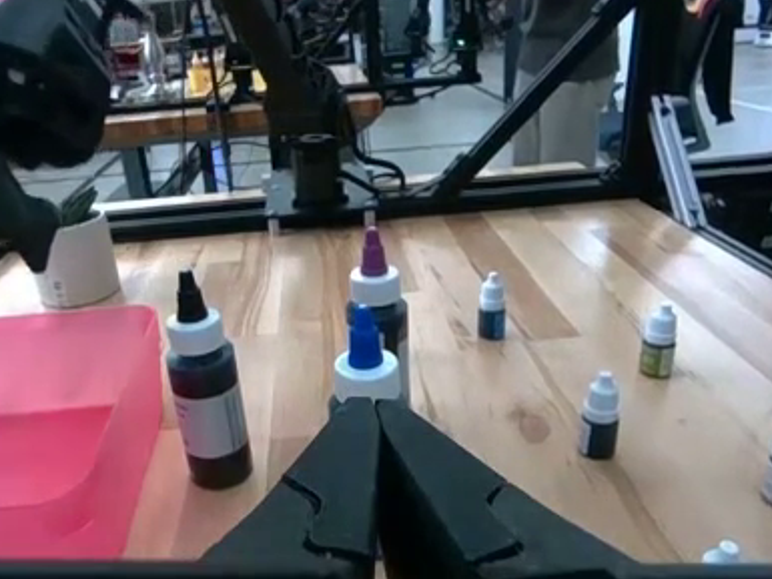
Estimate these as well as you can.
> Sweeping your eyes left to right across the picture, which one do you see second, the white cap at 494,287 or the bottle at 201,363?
the white cap
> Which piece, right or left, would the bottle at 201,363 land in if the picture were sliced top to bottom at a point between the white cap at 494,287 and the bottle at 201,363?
left
